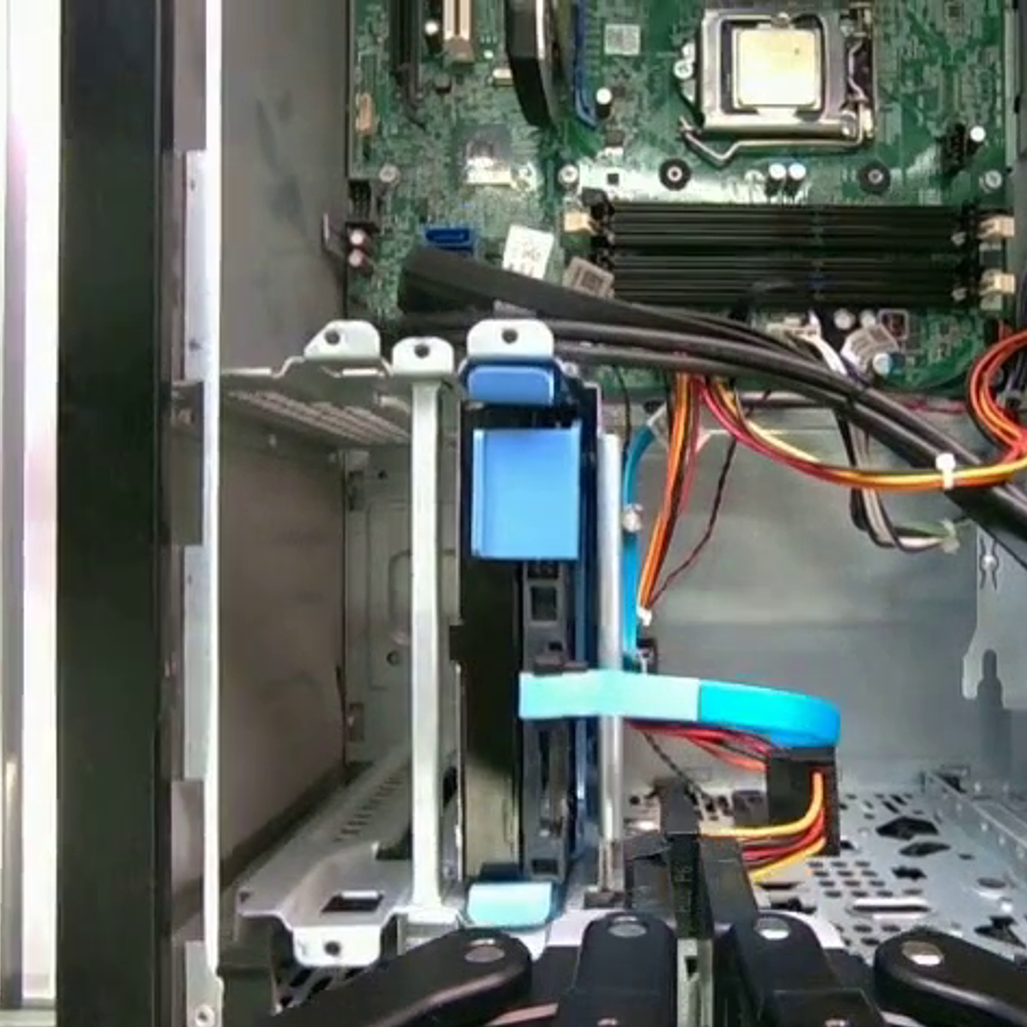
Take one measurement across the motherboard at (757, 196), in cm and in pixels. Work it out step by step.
Actual size: about 24.2 cm
Opposite edges: (352, 196), (1006, 196)
Apparent size = 1006 - 352 = 654 px
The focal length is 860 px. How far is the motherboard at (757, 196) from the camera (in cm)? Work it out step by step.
Distance = focal length * actual size / apparent size = 860 * 24.2 / 654 = 31.8 cm
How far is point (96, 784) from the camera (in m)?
0.16
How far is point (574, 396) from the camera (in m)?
0.18
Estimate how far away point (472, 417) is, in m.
0.18
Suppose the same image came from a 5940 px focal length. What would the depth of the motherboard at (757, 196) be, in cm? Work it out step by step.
Distance = focal length * actual size / apparent size = 5940 * 24.2 / 654 = 219.8 cm
